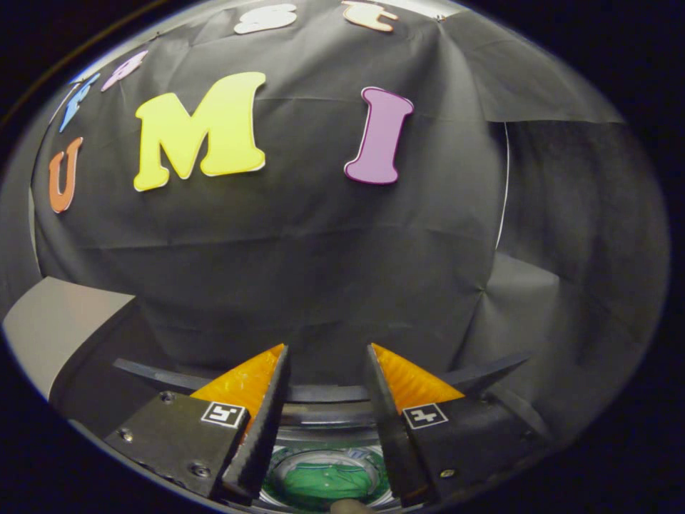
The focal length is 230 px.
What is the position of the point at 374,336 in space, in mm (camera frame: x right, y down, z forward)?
(78, 220, 523)

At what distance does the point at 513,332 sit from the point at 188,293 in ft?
2.696

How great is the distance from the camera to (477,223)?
476mm

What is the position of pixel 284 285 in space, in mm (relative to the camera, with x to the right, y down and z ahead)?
(-122, 70, 471)

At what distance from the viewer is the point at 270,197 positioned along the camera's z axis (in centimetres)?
40.9

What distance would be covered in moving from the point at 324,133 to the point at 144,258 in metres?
0.546

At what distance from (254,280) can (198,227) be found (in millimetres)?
179

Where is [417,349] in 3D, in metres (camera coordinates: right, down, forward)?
(0.201, 0.280, 0.543)

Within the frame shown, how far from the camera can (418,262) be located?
1.617 feet

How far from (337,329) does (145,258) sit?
531mm

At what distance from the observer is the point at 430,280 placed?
507 millimetres

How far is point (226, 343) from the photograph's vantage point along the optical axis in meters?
0.480

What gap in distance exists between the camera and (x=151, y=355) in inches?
17.30

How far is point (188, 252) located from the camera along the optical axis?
0.426m

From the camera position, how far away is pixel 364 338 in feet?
1.712

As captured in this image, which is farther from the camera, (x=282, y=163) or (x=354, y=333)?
(x=354, y=333)

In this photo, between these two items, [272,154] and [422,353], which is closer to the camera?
[272,154]

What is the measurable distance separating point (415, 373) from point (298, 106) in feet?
1.640

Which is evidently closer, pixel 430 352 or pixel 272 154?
pixel 272 154

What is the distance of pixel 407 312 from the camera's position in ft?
1.699

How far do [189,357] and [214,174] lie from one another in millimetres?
542
